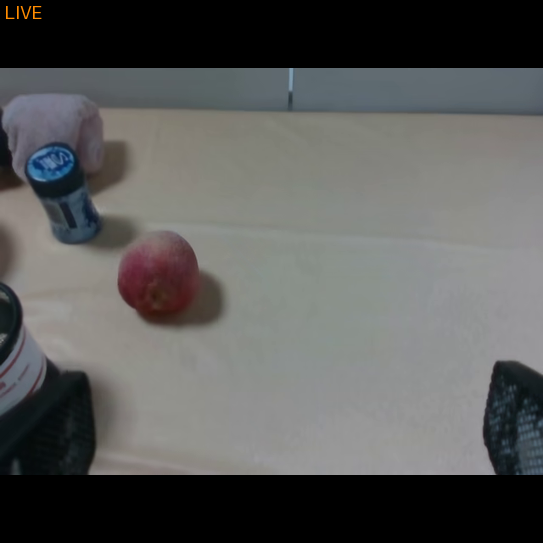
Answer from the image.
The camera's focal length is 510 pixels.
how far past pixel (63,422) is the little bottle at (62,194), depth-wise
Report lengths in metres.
0.357 metres
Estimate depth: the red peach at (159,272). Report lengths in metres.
0.414 metres
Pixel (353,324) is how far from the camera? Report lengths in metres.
0.446 metres
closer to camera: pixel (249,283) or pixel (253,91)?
pixel (249,283)
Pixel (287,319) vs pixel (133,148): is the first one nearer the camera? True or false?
true
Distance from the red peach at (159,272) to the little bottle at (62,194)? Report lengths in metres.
0.131 metres
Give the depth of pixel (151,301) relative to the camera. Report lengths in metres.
0.428 metres
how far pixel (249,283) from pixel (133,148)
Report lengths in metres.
0.259 metres
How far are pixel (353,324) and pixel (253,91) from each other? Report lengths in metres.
0.372 metres
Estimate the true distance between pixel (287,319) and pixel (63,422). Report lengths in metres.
0.348 metres
